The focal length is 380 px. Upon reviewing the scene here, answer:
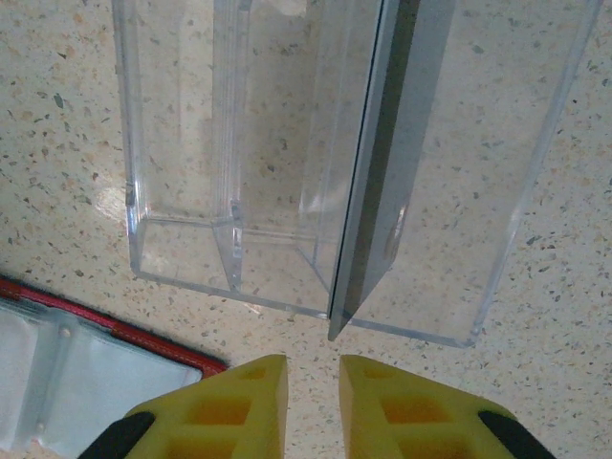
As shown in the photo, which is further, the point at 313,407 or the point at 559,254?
the point at 313,407

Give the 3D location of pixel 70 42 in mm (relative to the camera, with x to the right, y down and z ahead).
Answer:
(-83, -67, 130)

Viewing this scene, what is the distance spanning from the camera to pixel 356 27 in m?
0.126

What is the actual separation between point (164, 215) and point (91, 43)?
67 millimetres

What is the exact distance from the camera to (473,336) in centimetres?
17.7

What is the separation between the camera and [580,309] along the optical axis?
6.67 inches

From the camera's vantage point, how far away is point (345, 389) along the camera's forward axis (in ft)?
0.261

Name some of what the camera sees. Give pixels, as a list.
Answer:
- clear plastic box [238, 142]

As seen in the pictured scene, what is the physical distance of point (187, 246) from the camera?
0.528 feet

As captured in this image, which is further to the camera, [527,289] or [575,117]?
[527,289]

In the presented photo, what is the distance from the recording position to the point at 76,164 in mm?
147

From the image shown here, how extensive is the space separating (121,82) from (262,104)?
0.051 m

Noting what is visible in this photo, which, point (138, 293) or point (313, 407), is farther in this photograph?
point (313, 407)

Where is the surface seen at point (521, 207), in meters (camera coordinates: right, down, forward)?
(0.086, -0.011, 0.150)

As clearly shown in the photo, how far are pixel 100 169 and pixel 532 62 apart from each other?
0.542 ft

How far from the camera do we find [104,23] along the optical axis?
127 mm

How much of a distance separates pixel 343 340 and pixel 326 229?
0.059 metres

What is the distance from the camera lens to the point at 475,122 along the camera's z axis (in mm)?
137
